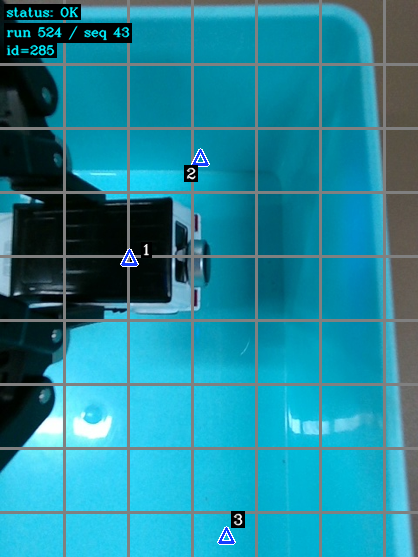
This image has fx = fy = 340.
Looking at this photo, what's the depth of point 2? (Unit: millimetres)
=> about 200 millimetres
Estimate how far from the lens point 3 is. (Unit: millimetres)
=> about 177 millimetres
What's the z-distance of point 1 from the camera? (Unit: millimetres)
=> about 139 millimetres
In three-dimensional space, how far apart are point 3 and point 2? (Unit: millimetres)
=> about 210 millimetres
